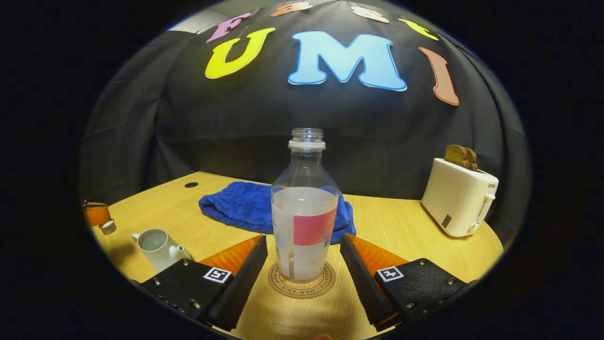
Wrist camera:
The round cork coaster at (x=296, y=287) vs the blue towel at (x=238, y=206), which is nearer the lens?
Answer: the round cork coaster
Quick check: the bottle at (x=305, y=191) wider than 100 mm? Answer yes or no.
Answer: no
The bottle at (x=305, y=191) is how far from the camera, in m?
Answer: 0.108 m
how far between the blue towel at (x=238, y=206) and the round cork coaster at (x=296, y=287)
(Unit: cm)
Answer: 21.4 cm
